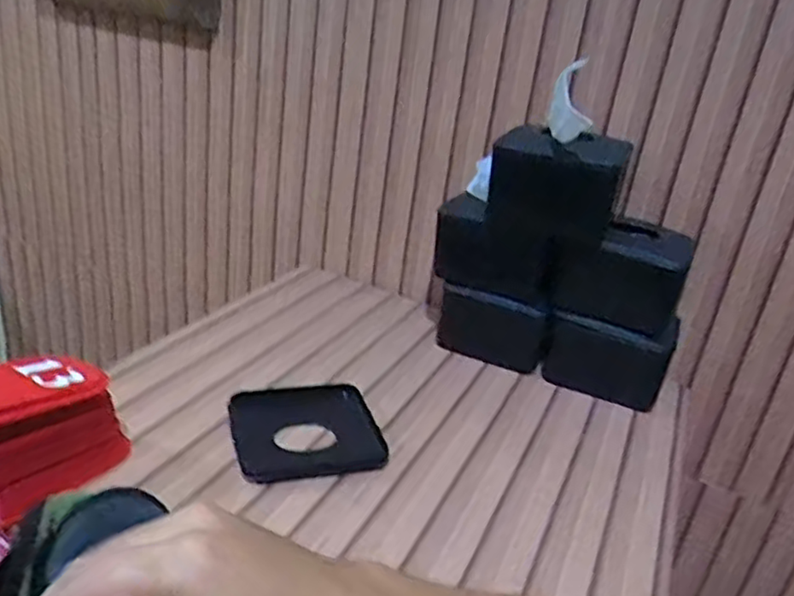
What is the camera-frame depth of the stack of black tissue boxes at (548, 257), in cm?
72.0
